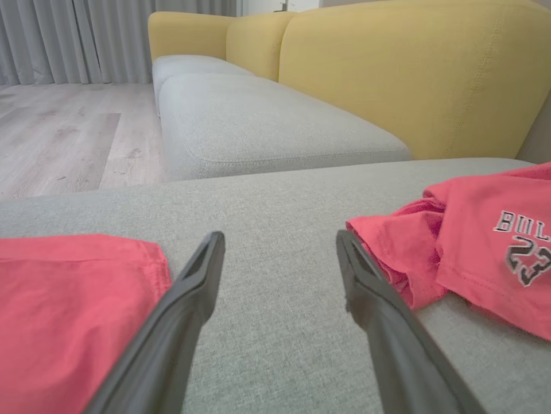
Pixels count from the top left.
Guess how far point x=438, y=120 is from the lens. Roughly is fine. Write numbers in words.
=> sixty-seven centimetres
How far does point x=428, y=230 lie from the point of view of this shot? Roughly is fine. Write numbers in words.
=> twenty-two centimetres
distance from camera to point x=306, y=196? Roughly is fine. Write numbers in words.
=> thirty-two centimetres
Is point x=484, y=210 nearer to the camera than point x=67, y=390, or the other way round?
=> point x=67, y=390
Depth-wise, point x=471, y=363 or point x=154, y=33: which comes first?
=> point x=471, y=363
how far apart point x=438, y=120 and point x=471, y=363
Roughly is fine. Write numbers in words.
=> sixty-five centimetres
